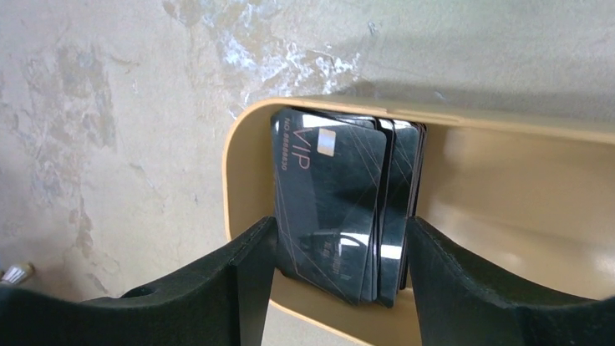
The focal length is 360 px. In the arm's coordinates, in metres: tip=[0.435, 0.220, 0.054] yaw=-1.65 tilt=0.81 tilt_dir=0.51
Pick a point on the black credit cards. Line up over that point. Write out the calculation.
Black credit cards: at (344, 205)
Going straight down, the gripper lands at: (354, 216)
Gap right in the image: about -0.005 m
Gap up in the image: about 0.005 m
Image right, in the arm's axes = (cos(yaw), sin(yaw)) = (cos(-1.65), sin(-1.65)) = (-0.079, -0.997)
Image up, in the arm's axes = (-sin(yaw), cos(yaw)) = (0.997, -0.079)
Move = gap right * image right + gap up * image up = -0.005 * (-0.079, -0.997) + 0.005 * (0.997, -0.079) = (0.005, 0.005) m
Target = tip + move = (0.435, 0.220) + (0.005, 0.005) = (0.440, 0.225) m
Length of the move = sqrt(0.005^2 + 0.005^2) = 0.007 m
Lined up before the move (within 0.02 m)? 0.007 < 0.02, so yes
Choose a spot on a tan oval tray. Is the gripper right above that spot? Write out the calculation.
Tan oval tray: at (568, 180)
Going straight down, the gripper lands at: (354, 216)
Gap right in the image: about 0.079 m
Gap up in the image: about 0.020 m
Image right, in the arm's axes = (cos(yaw), sin(yaw)) = (cos(-1.65), sin(-1.65)) = (-0.079, -0.997)
Image up, in the arm's axes = (-sin(yaw), cos(yaw)) = (0.997, -0.079)
Move = gap right * image right + gap up * image up = 0.079 * (-0.079, -0.997) + 0.020 * (0.997, -0.079) = (0.014, -0.080) m
Target = tip + move = (0.435, 0.220) + (0.014, -0.080) = (0.449, 0.140) m
Length of the move = sqrt(0.014^2 + (-0.080)^2) = 0.081 m
Lined up (within 0.02 m)? 0.081 >= 0.02, so no
